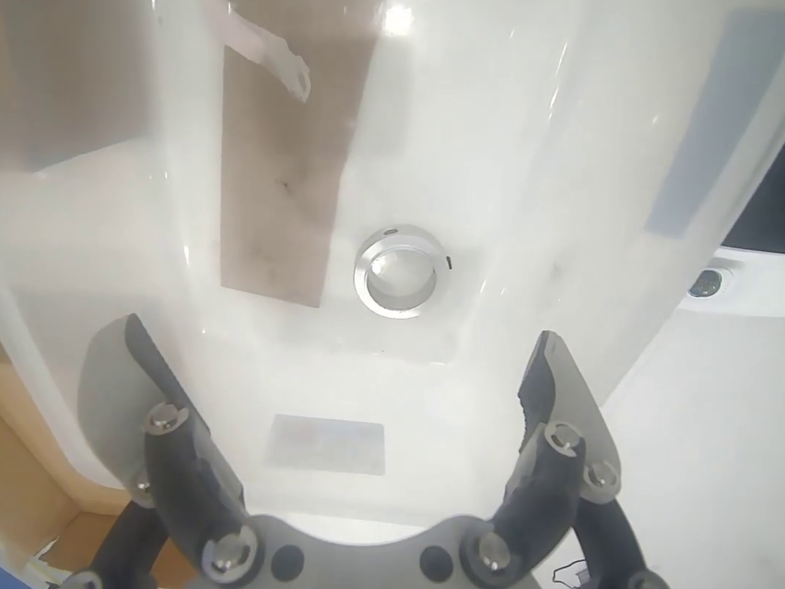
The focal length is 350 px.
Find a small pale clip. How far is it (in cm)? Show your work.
Position in the image: (270, 61)
Edges: (203, 3), (311, 85)
Apparent size = sqrt((311 - 203)^2 + (85 - 3)^2) = 136 px
True size ≈ 5.2 cm
Distance = focal length * true size / apparent size = 350 * 5.2 / 136 = 13.4 cm
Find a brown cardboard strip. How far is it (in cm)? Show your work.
Position in the image: (292, 150)
Edges: (223, 88), (357, 119)
Apparent size = sqrt((357 - 223)^2 + (119 - 88)^2) = 138 px
True size ≈ 5.9 cm
Distance = focal length * true size / apparent size = 350 * 5.9 / 138 = 15.0 cm
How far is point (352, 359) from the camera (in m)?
0.23
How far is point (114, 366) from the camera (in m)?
0.09
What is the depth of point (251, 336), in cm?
22.7
